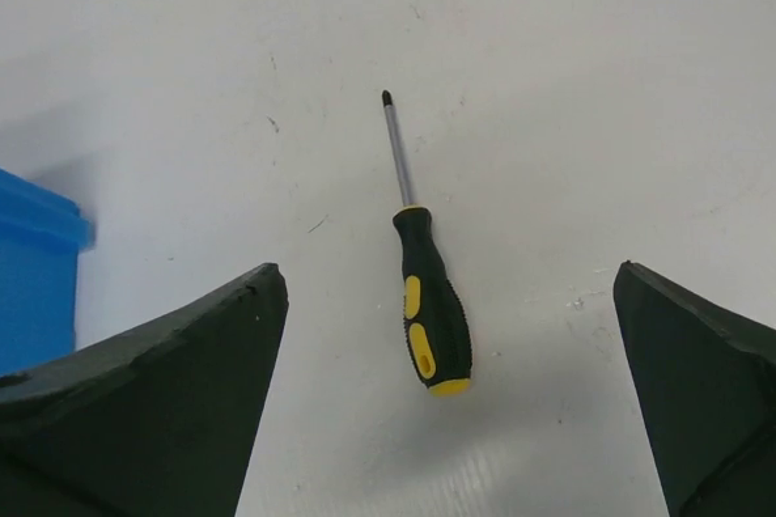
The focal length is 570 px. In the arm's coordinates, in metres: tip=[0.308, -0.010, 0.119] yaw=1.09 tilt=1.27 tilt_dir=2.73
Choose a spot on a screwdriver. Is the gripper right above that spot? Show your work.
Screwdriver: at (432, 301)
Spot straight below the gripper: (508, 336)
Error right in the picture ≈ -0.028 m
Error up in the picture ≈ 0.012 m
Picture right, in the arm's axes = (cos(yaw), sin(yaw)) = (cos(1.09), sin(1.09)) = (0.462, 0.887)
Picture up, in the arm's axes = (-sin(yaw), cos(yaw)) = (-0.887, 0.462)
Move = error right × picture right + error up × picture up = -0.028 × (0.462, 0.887) + 0.012 × (-0.887, 0.462) = (-0.024, -0.019) m
New position = tip + move = (0.308, -0.010) + (-0.024, -0.019) = (0.284, -0.029) m
Length of the move = √((-0.024)² + (-0.019)²) = 0.031 m
Lined up (within 0.02 m)? 0.031 ≥ 0.02, so no
